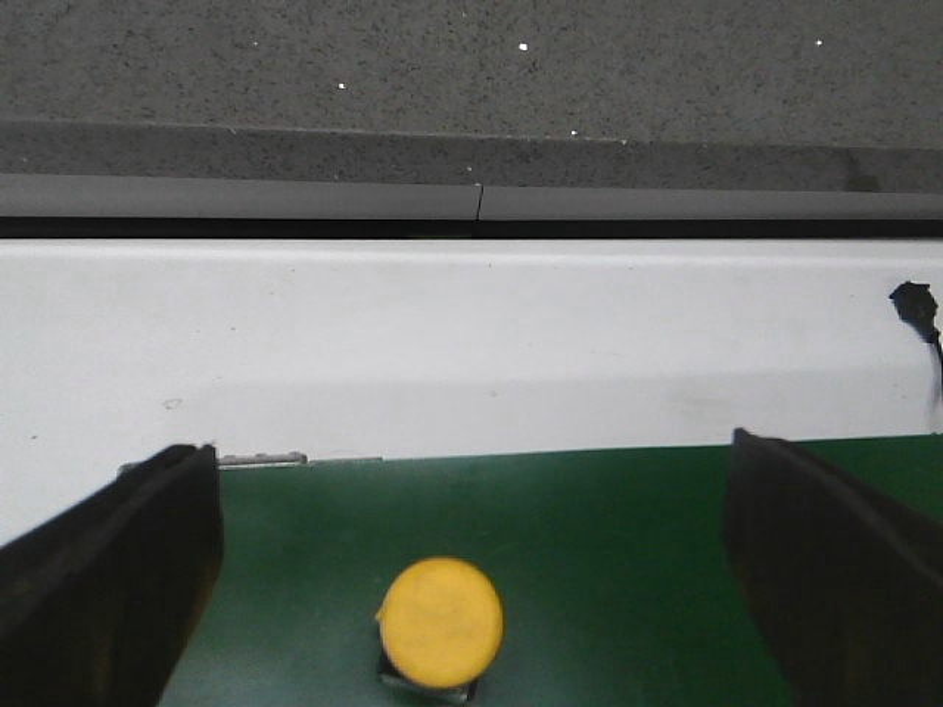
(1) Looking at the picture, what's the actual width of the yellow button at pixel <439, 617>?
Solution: Roughly 0.037 m.
